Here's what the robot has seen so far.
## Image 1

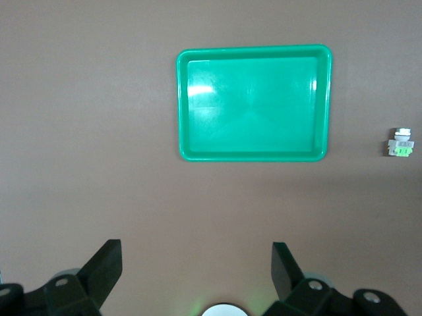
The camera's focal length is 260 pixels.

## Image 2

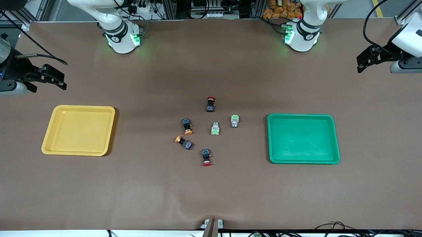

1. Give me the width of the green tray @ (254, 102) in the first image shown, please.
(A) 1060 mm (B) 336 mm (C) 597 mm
B
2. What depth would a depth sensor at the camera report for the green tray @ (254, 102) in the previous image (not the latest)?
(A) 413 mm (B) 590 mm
B
